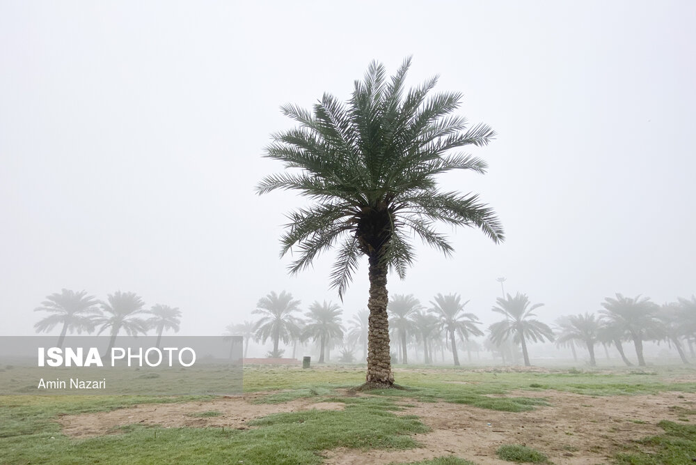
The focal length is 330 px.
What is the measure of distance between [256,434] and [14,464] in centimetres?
317

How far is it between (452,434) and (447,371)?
74.0ft

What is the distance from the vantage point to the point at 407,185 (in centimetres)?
1088

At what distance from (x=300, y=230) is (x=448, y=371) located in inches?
785

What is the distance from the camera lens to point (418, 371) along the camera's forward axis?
25.8 m

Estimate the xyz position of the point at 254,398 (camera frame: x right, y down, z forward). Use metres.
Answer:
(-2.79, 4.94, 9.88)

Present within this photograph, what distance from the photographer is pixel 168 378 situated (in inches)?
687

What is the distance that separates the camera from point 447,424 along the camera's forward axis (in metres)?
6.45

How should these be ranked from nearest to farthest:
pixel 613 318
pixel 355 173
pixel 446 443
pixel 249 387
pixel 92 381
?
pixel 446 443 → pixel 355 173 → pixel 249 387 → pixel 92 381 → pixel 613 318

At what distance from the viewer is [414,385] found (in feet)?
45.1

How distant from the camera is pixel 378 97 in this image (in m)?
11.2

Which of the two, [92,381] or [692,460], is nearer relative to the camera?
[692,460]

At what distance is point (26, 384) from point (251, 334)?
56.7m

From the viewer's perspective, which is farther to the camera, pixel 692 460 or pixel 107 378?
pixel 107 378

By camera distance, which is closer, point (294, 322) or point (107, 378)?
point (107, 378)

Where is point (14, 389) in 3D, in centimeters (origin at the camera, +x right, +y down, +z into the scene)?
(-1339, 629, 1333)

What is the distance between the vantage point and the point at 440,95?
1121 centimetres

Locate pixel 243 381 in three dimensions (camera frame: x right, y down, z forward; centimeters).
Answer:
(-505, 723, 1609)

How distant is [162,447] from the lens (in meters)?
5.07

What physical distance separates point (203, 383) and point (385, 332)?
29.6 feet

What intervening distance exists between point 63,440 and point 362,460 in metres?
5.16

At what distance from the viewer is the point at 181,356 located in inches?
573

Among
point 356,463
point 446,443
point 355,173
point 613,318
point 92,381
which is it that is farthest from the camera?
point 613,318
